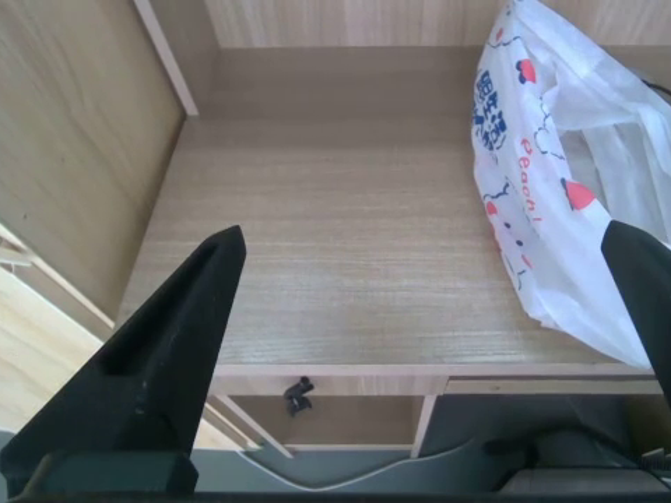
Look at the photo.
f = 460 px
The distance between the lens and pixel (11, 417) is 841mm.
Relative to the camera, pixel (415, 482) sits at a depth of 967mm.
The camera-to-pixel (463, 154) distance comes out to 527mm.
